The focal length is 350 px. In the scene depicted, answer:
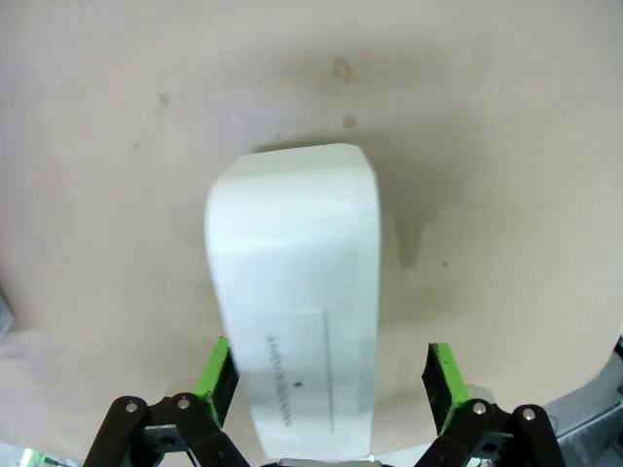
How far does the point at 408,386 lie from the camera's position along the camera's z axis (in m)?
0.214

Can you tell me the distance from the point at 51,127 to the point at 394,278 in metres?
0.198

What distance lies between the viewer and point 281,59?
0.436 ft

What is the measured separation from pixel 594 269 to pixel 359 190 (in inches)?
7.26

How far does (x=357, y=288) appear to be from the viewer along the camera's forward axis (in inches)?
4.00

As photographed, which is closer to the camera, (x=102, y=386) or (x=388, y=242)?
(x=388, y=242)

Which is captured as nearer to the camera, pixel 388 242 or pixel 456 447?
pixel 456 447

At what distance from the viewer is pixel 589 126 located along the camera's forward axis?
5.30 inches

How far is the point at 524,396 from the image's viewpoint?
0.221 metres

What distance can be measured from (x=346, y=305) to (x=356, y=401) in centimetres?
4.7

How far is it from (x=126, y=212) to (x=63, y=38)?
10.0 centimetres

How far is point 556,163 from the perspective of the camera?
0.145 m

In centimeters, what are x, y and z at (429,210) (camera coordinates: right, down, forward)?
(5.8, -1.6, 15.8)

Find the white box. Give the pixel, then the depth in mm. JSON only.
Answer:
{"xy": [292, 271], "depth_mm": 100}

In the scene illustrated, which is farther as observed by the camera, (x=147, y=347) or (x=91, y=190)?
(x=147, y=347)

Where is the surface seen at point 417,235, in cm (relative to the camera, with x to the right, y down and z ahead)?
(5.3, -0.4, 16.4)

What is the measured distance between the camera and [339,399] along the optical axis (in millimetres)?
125

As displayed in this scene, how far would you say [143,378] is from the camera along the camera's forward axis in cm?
22.1
